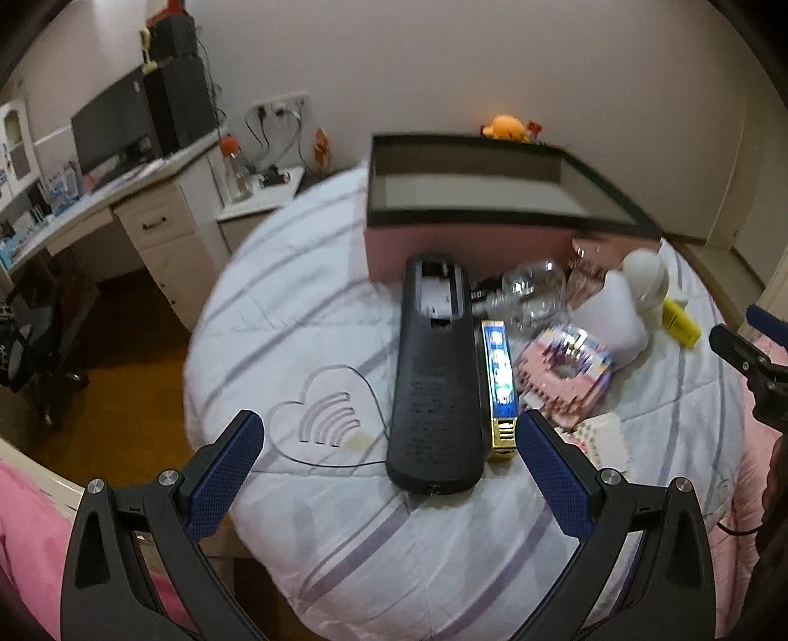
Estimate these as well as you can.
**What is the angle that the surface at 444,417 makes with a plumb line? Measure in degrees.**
85

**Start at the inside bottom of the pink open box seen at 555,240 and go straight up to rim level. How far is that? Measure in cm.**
5.3

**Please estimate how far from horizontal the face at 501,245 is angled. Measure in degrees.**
87

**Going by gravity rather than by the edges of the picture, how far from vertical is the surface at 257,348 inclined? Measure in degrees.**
90

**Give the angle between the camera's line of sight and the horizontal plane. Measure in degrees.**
48

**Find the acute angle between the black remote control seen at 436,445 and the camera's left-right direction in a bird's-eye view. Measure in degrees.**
87

